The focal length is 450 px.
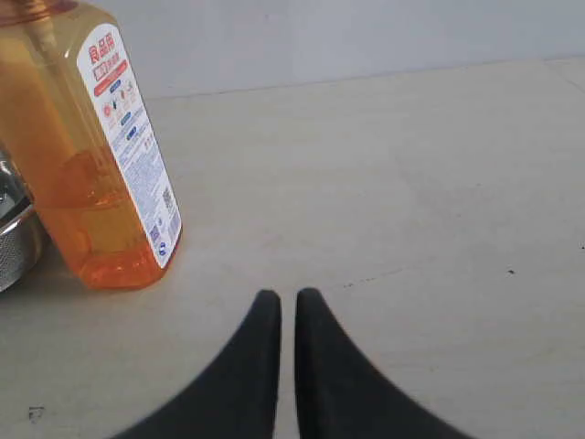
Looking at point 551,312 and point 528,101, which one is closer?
point 551,312

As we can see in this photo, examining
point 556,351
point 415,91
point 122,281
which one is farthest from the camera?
point 415,91

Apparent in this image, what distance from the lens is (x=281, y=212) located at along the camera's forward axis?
40.6 centimetres

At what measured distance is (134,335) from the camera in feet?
1.018

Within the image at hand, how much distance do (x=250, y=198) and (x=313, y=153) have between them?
0.097m

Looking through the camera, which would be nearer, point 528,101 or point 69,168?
point 69,168

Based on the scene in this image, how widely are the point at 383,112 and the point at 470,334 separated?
0.325 meters

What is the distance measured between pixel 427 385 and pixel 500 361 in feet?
0.154

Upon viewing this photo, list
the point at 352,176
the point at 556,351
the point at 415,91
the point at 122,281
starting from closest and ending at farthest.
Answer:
1. the point at 556,351
2. the point at 122,281
3. the point at 352,176
4. the point at 415,91

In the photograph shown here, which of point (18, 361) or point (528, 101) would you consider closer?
point (18, 361)

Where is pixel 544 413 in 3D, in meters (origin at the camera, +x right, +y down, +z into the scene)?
(0.134, 0.113, 0.240)

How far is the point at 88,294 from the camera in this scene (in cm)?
34.7

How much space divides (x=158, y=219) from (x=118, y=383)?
0.123 metres

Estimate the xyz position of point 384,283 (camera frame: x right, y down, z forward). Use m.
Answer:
(0.067, 0.060, 0.323)

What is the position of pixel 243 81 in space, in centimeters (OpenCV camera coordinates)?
(-6.9, -16.9, 64.8)

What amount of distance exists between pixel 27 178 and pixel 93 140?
5.4 centimetres

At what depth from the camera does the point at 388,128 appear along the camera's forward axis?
0.514 meters

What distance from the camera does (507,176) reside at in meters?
0.414

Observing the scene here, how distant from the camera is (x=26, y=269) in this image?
0.364 metres

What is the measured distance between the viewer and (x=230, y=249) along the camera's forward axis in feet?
1.222

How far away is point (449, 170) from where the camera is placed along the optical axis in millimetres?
432

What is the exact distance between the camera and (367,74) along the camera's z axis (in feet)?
2.128

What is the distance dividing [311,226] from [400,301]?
0.106 meters
